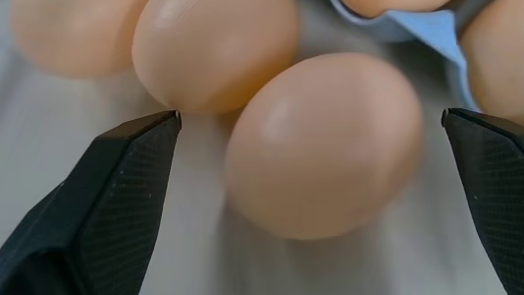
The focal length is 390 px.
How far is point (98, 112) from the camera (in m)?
0.123
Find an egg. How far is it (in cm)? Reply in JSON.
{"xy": [324, 148], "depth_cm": 7.9}
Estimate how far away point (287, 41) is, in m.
0.104
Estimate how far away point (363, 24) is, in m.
0.110
